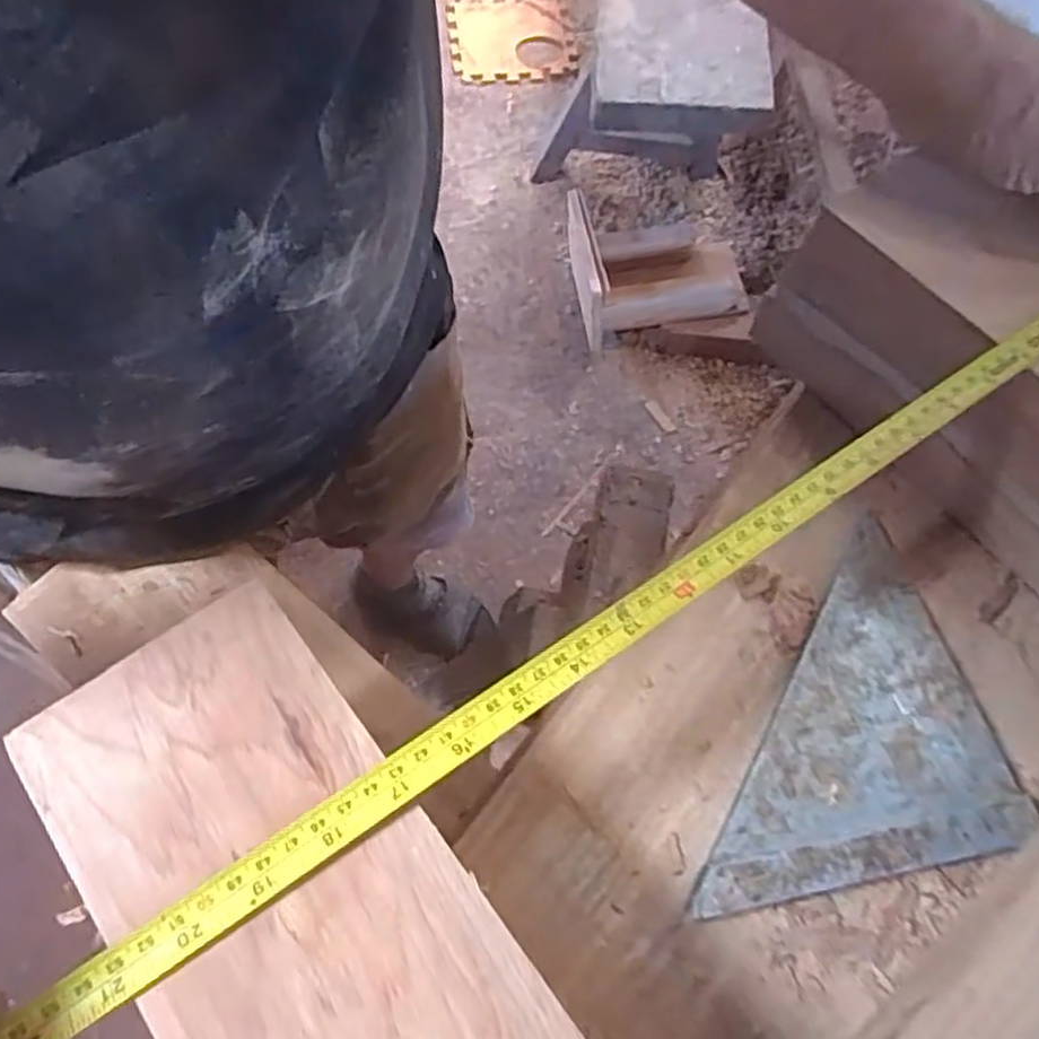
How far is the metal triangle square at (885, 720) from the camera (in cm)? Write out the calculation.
Opposite edges: (873, 522), (692, 918)
Physical size ≈ 20.2 cm
Size in pixels = sqrt((873 - 692)^2 + (918 - 522)^2) = 435 px
Focal length ≈ 780 px
Distance from the camera = focal length * physical size / size in pixels = 780 * 20.2 / 435 = 36.2 cm
